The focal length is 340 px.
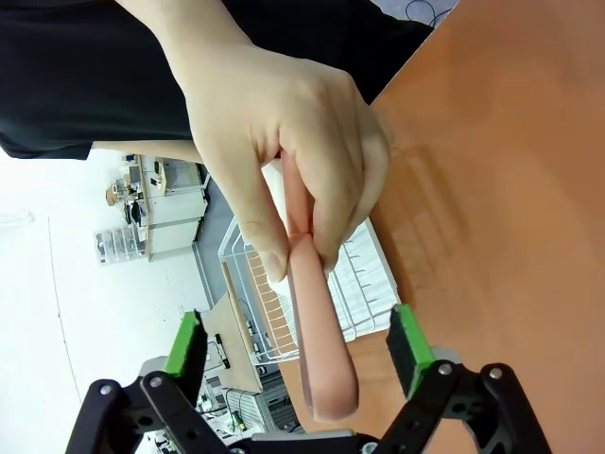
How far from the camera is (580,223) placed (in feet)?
0.87

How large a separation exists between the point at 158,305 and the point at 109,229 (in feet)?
5.47

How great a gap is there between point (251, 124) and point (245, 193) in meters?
0.04

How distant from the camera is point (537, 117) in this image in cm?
28.6

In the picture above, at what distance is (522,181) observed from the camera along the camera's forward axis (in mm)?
320

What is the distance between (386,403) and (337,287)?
0.25 metres

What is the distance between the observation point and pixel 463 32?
0.33 m

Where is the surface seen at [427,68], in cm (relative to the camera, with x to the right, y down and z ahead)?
(16.3, -21.5, 39.2)

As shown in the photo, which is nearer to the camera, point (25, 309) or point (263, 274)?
point (263, 274)

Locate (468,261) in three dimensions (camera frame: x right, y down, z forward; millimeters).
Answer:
(211, 36, 401)

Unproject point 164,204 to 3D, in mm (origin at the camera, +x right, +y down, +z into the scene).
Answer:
(-1973, -406, 4623)

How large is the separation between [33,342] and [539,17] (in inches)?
252.25

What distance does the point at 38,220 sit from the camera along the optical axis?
4.98 meters

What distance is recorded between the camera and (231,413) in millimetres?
2348

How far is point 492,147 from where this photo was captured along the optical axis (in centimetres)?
34.2

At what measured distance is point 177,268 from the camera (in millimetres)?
5676

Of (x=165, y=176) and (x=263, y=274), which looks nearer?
(x=263, y=274)

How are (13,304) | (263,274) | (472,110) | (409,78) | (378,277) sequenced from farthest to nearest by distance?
(13,304), (263,274), (378,277), (409,78), (472,110)

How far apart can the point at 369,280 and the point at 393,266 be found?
0.217 feet

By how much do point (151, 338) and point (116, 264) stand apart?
142.2cm

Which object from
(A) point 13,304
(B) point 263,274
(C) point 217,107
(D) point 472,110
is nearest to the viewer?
(C) point 217,107

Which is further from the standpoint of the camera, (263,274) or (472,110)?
(263,274)

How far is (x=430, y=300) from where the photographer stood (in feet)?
1.53
